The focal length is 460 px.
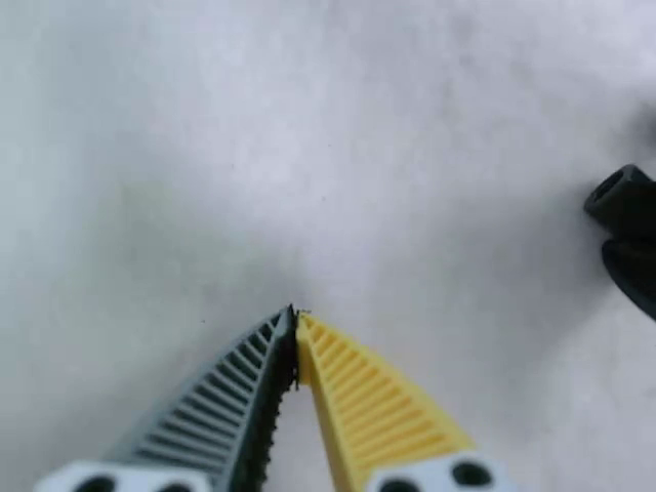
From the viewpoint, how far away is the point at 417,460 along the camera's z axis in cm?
8.0

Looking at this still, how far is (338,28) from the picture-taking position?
171mm

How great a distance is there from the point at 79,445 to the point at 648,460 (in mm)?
183

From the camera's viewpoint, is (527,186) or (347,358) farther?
(527,186)

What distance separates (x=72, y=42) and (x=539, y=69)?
174mm

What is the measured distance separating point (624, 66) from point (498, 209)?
67mm

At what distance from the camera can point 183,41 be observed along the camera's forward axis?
0.574 feet

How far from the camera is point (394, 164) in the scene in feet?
0.534

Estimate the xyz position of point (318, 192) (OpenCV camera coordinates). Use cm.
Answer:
(-0.4, -2.0, 16.4)

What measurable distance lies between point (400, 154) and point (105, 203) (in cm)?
10.7

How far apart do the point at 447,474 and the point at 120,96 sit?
16.6 cm

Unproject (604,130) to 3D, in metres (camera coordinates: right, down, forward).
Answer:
(0.094, -0.041, 0.159)

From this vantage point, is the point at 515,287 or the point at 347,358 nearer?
the point at 347,358

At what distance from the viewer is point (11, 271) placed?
16.6 centimetres

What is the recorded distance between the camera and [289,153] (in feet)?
0.546

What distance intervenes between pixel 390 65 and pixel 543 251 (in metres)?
0.084

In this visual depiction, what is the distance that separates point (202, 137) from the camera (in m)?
0.169

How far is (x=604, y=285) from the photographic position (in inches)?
5.97

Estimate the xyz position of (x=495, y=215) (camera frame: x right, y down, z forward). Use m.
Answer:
(0.056, -0.011, 0.158)

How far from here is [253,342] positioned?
117mm
